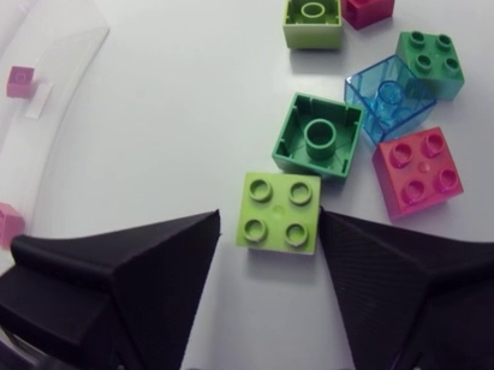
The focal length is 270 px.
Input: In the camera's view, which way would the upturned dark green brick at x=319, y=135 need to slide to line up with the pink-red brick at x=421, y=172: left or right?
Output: Right
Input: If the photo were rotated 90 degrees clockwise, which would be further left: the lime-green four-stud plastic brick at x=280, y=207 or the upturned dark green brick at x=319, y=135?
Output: The lime-green four-stud plastic brick
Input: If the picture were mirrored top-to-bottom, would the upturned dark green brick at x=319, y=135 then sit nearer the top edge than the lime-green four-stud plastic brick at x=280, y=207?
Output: No
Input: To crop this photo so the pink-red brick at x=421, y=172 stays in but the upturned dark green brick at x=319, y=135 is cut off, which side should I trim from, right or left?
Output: Left
